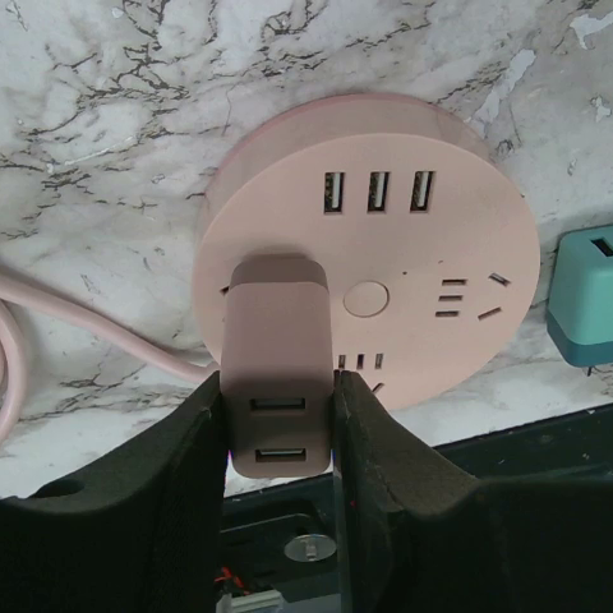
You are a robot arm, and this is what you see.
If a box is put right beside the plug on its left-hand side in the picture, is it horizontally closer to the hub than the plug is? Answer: no
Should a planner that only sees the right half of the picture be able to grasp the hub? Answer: yes
